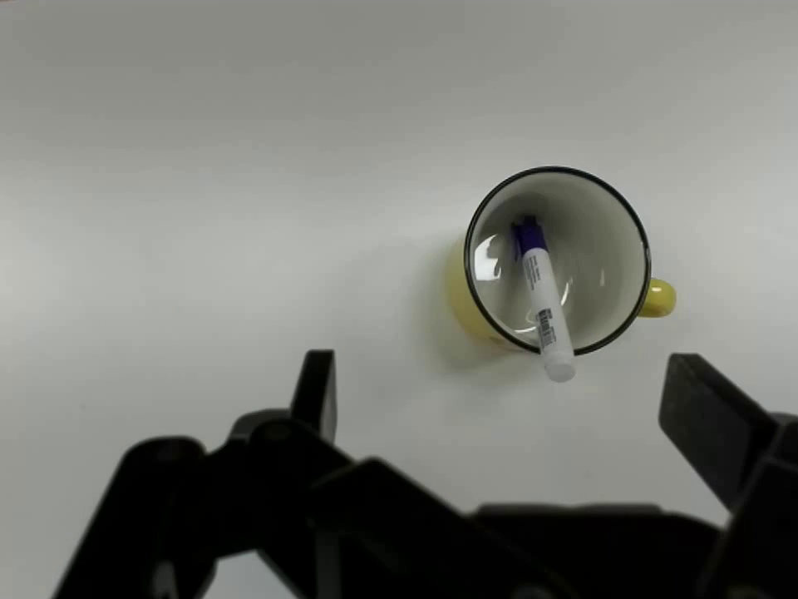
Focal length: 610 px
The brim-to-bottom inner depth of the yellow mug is 7.9 cm.
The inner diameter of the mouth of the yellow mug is 8.8 cm.
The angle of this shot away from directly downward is 8 degrees.
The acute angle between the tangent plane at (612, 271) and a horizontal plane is 85 degrees.
